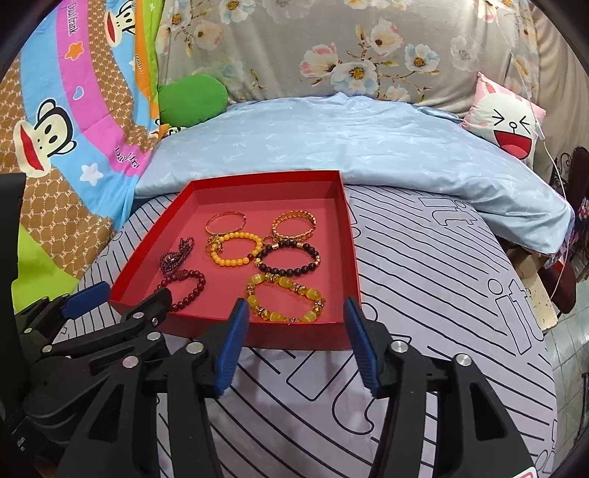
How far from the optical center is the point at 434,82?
2.301 feet

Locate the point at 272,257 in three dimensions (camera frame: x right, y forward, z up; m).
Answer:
(-0.027, 0.262, -0.012)

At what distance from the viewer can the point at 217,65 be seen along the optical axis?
30.81 inches

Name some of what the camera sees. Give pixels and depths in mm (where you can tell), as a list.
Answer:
- yellow glass bracelet [285, 298]
- red tray [352, 250]: 195 mm
- floor [567, 349]

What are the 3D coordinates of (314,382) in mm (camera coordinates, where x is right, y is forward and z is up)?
(15, 157, -107)

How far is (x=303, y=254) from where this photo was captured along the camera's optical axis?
0.854 ft

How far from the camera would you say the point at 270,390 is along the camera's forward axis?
155 millimetres

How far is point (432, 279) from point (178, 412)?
25.0cm

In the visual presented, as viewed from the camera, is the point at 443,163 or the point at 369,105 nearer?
the point at 443,163

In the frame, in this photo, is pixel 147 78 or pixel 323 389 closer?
pixel 323 389

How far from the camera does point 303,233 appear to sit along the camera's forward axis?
0.947 feet

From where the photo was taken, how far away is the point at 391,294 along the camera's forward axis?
8.27 inches

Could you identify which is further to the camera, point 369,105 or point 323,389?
point 369,105

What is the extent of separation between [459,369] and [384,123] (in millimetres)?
718

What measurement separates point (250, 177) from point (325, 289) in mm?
206

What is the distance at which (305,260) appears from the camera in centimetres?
25.3

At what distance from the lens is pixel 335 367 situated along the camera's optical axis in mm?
165

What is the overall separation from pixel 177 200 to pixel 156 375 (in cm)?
29.6
